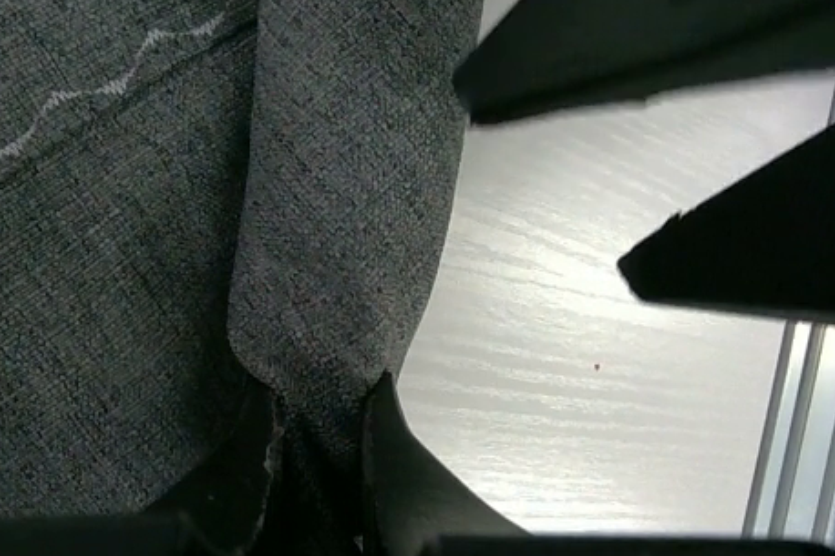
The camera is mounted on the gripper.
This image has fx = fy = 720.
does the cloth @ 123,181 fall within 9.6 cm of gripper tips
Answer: yes
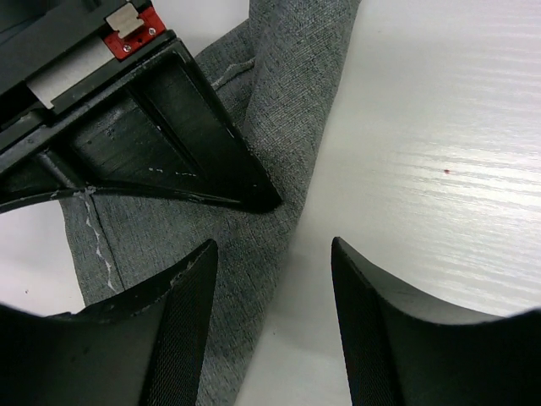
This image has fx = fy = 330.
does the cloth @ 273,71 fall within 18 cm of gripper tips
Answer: yes
